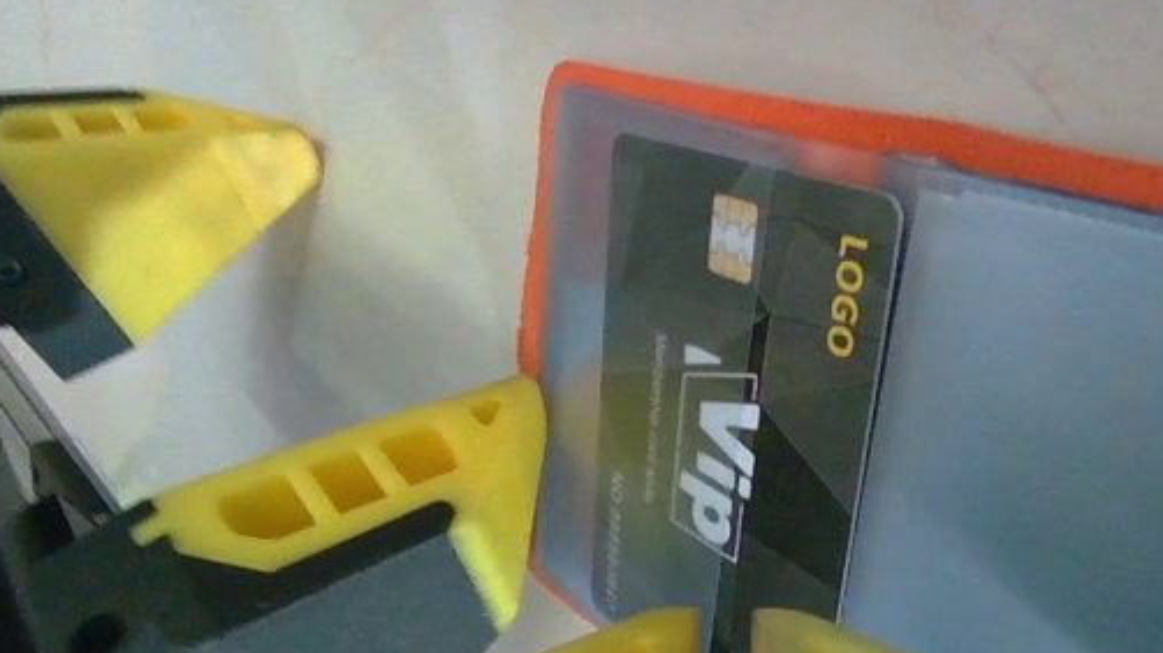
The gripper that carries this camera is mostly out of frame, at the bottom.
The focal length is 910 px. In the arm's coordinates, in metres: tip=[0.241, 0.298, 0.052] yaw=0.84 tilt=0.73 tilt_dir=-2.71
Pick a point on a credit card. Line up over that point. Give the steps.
Credit card: pixel (749, 269)
Spot straight below the gripper: (903, 538)
Offset right in the picture ≈ -0.027 m
Offset up in the picture ≈ 0.033 m
Picture right, in the arm's axes = (cos(yaw), sin(yaw)) = (cos(0.84), sin(0.84)) = (0.667, 0.745)
Picture up, in the arm's axes = (-sin(yaw), cos(yaw)) = (-0.745, 0.667)
Move = offset right × picture right + offset up × picture up = -0.027 × (0.667, 0.745) + 0.033 × (-0.745, 0.667) = (-0.043, 0.002) m
Goal = tip + move = (0.241, 0.298) + (-0.043, 0.002) = (0.198, 0.300) m
Length of the move = √((-0.043)² + 0.002²) = 0.043 m
Lined up before moving (within 0.02 m)? 0.043 ≥ 0.02, so no
